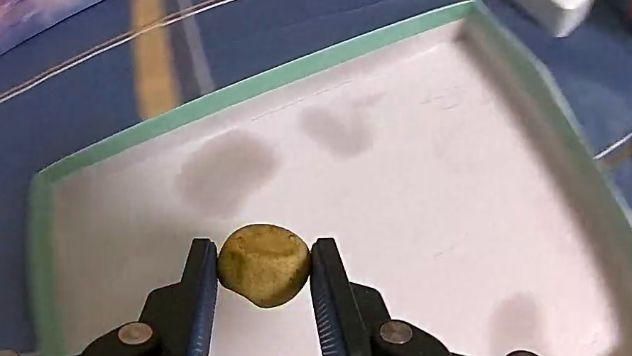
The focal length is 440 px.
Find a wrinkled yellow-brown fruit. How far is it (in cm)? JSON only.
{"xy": [262, 261], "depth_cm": 11.5}
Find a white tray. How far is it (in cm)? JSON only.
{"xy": [424, 143], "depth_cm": 22.7}
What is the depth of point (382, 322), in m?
0.080
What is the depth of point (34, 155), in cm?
29.4
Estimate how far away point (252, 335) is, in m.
0.198
